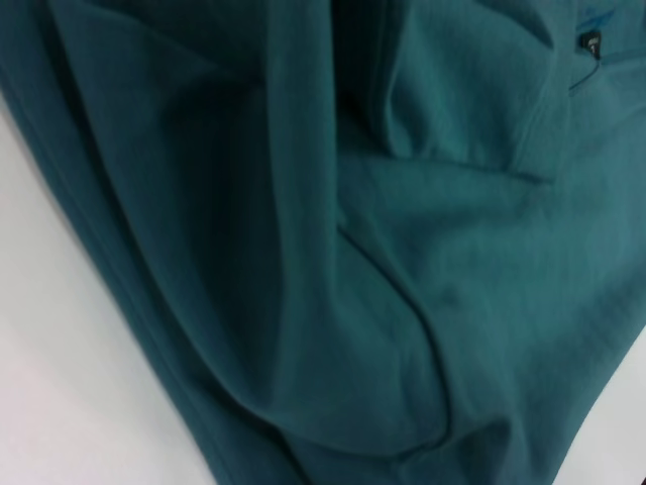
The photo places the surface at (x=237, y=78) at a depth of 161 mm.
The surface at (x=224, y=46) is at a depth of 160 mm.
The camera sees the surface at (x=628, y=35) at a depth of 330 mm.
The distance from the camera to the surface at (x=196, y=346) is 152 mm.
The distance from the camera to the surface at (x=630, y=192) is 313 mm.
